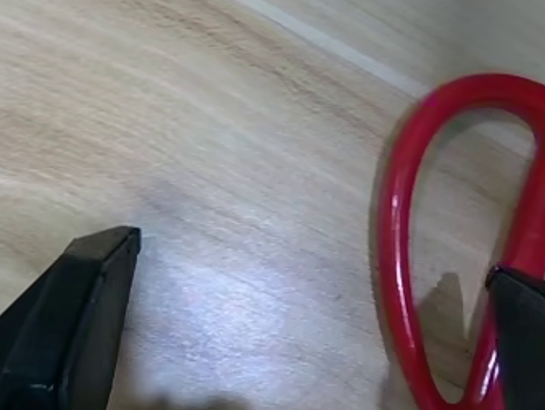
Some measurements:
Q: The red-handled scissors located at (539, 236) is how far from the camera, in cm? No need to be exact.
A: Approximately 14 centimeters.
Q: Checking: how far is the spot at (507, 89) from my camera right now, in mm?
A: Approximately 140 millimeters.
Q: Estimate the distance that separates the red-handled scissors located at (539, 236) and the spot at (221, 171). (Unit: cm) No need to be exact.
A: Approximately 7 centimeters.
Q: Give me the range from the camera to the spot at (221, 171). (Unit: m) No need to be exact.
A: Approximately 0.13 meters.
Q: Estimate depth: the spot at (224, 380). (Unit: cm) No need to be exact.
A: Approximately 13 centimeters.
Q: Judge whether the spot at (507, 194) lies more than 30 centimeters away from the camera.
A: No.
